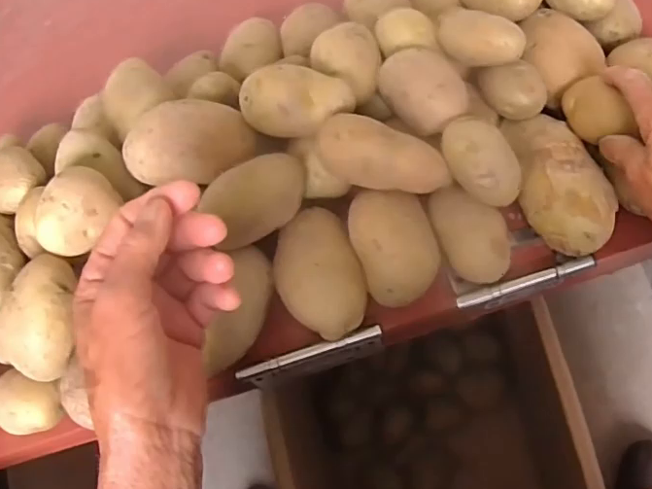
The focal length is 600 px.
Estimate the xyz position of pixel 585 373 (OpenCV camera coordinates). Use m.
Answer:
(0.350, 0.176, 0.747)

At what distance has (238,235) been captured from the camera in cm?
36.8

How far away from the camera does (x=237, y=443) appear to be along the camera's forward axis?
2.444 ft

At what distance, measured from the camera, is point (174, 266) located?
302mm

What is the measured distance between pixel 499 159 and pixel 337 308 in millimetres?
137

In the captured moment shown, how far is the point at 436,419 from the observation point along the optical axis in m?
0.72

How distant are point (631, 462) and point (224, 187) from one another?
0.61 metres

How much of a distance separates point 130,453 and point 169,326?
0.08 m

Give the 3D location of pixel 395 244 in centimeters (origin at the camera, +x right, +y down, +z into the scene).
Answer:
(4.2, 0.0, 35.9)

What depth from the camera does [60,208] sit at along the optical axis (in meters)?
0.36

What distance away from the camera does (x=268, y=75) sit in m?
0.38

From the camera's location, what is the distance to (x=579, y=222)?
357 millimetres

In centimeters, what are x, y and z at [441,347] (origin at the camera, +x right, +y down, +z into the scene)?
(14.2, 12.7, 72.2)

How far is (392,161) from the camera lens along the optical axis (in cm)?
35.9

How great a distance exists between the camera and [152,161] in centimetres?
39.0
